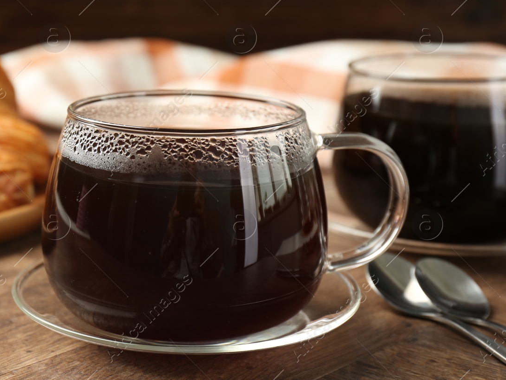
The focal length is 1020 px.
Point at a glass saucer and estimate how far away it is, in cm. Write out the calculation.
Location: (285, 334)
Edge pixels: (17, 304), (347, 319)
Apparent size = √((347 − 17)² + (319 − 304)²) = 330 px
Actual size ≈ 10.2 cm
Distance from the camera = focal length × actual size ÷ apparent size = 1020 × 10.2 ÷ 330 = 31.5 cm
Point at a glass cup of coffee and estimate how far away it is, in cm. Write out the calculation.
Location: (194, 215)
Edge pixels: (42, 221), (406, 203)
Apparent size = √((406 − 42)² + (221 − 203)²) = 364 px
Actual size ≈ 10.7 cm
Distance from the camera = focal length × actual size ÷ apparent size = 1020 × 10.7 ÷ 364 = 30.0 cm
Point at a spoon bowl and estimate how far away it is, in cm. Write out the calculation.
Location: (451, 289)
Edge pixels: (417, 263), (489, 316)
Apparent size = √((489 − 417)² + (316 − 263)²) = 89 px
Actual size ≈ 3.0 cm
Distance from the camera = focal length × actual size ÷ apparent size = 1020 × 3.0 ÷ 89 = 34.4 cm
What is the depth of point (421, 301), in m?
0.339
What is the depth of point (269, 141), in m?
0.303
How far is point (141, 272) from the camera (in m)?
0.295
